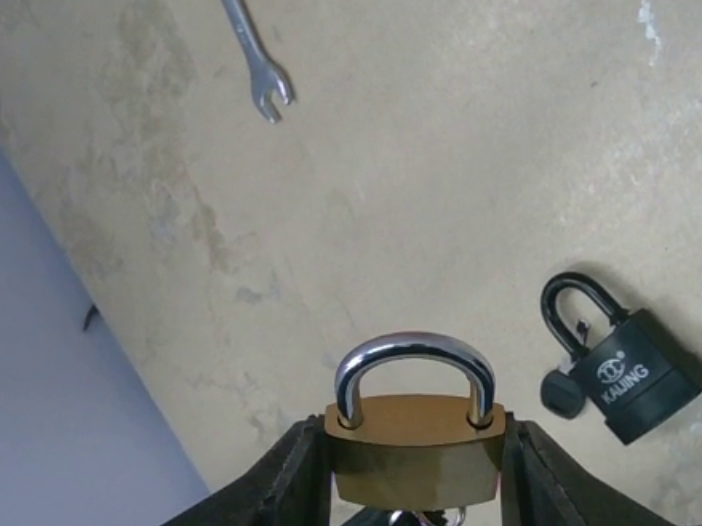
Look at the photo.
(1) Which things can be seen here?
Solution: Two padlocks, keys, a wrench and the gripper's dark fingers.
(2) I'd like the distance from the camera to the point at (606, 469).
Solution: The depth is 37.7 centimeters.
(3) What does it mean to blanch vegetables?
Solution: Boil them briefly, then cool them quickly.
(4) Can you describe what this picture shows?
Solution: A gripper holds a shiny metal padlock above a stained, pale surface where a second padlock and part of a wrench are lying.
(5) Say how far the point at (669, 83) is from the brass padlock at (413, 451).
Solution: Looks like 21.4 centimeters.
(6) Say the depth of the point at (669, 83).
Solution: It's about 28.4 centimeters away.
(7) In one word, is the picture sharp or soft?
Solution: Soft
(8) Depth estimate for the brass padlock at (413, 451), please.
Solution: 15.1 centimeters, roughly.
